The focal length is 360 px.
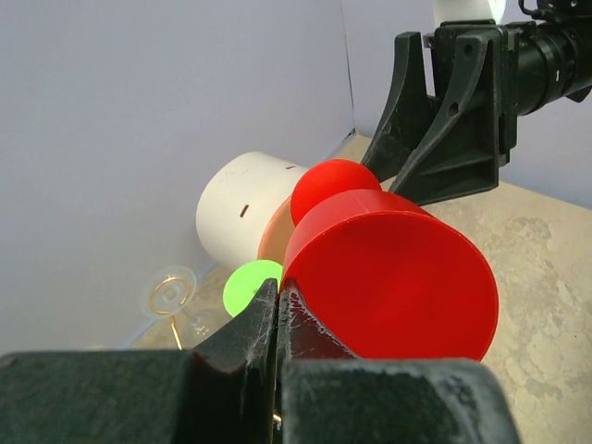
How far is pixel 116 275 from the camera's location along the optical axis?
661mm

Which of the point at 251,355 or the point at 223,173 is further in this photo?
the point at 223,173

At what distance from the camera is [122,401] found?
30mm

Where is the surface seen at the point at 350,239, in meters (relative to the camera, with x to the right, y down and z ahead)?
(0.022, 0.006, 0.162)

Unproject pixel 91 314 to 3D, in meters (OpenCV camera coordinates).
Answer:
(-0.384, 0.164, 0.653)

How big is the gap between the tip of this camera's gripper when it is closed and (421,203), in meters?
0.15

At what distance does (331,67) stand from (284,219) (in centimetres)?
52.3

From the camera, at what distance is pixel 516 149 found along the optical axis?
0.77m

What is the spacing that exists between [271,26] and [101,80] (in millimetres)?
352

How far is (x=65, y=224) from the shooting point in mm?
561

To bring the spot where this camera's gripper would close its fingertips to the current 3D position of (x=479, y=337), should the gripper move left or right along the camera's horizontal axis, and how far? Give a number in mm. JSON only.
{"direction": "right", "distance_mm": 77}

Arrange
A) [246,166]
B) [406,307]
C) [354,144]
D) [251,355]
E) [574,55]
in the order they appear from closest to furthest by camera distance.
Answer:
[251,355] < [406,307] < [574,55] < [246,166] < [354,144]

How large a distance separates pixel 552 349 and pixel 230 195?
1.890 feet

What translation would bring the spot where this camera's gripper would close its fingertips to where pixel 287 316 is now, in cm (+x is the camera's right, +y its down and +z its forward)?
(0.4, 0.0, -4.9)

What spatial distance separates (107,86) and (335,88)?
572 mm

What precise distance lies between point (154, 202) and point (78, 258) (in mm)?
156

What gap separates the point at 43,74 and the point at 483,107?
0.54m

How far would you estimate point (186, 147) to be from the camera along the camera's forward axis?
0.67 m

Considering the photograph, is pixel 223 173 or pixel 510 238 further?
pixel 510 238

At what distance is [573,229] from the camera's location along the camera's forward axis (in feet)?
2.30

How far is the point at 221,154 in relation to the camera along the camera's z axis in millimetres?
740

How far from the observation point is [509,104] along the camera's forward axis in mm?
228

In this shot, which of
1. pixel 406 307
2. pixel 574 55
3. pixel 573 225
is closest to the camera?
pixel 406 307

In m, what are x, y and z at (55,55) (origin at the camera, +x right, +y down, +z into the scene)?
(-0.327, -0.226, 0.475)

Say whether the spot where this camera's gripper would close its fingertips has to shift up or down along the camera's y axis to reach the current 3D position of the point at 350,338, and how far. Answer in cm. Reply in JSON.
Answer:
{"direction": "down", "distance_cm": 2.8}

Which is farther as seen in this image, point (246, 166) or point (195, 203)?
point (195, 203)

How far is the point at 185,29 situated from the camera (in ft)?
1.93
